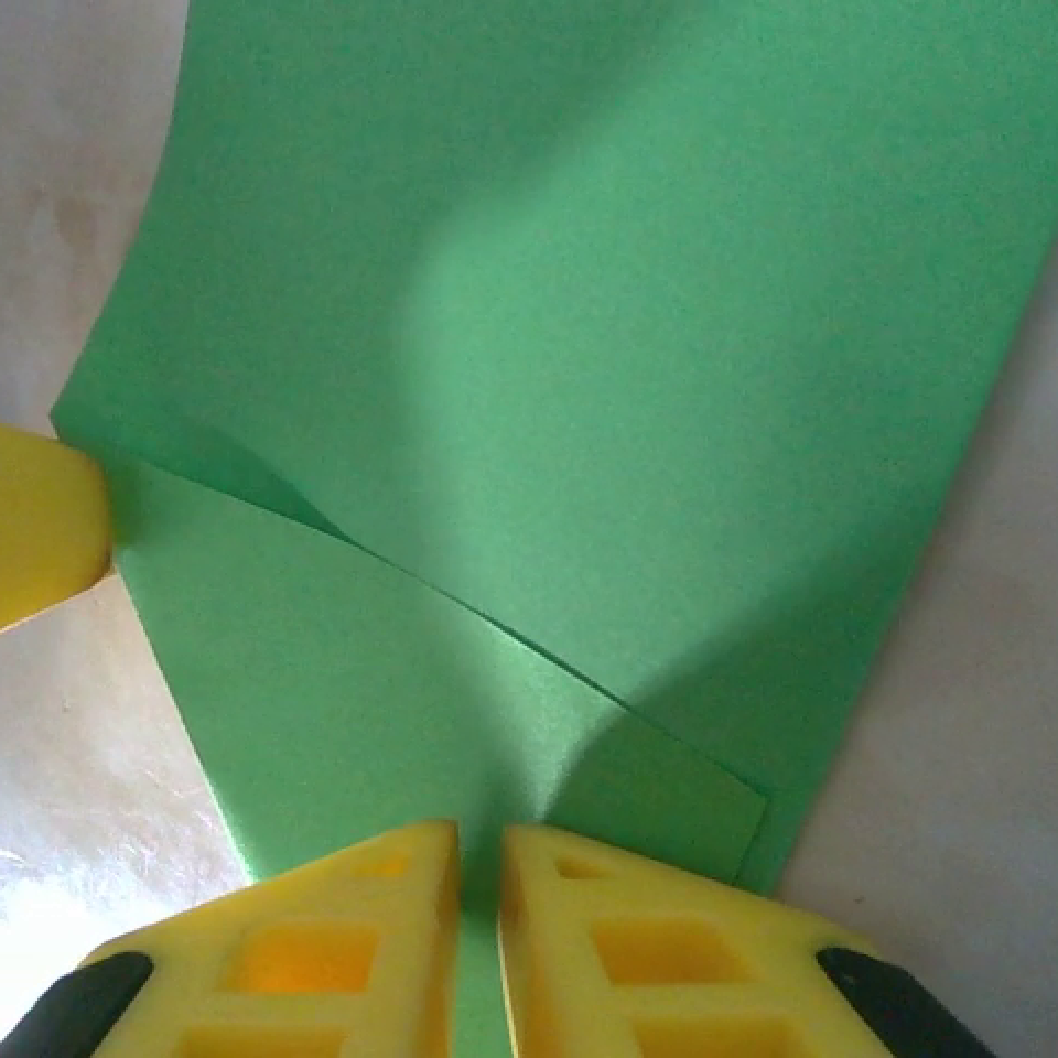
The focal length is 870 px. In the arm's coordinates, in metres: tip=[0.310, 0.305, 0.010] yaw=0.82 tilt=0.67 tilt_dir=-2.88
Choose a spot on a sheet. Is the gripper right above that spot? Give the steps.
Sheet: pixel (624, 331)
Where the gripper would land: (497, 865)
Offset right in the image ≈ 0.014 m
Offset up in the image ≈ 0.055 m
Image right, in the arm's axes = (cos(yaw), sin(yaw)) = (cos(0.82), sin(0.82)) = (0.682, 0.731)
Image up, in the arm's axes = (-sin(yaw), cos(yaw)) = (-0.731, 0.682)
Move = offset right × image right + offset up × image up = 0.014 × (0.682, 0.731) + 0.055 × (-0.731, 0.682) = (-0.031, 0.048) m
Goal = tip + move = (0.310, 0.305) + (-0.031, 0.048) = (0.279, 0.353) m
Length of the move = √((-0.031)² + 0.048²) = 0.057 m
Lined up (within 0.02 m)? 0.057 ≥ 0.02, so no
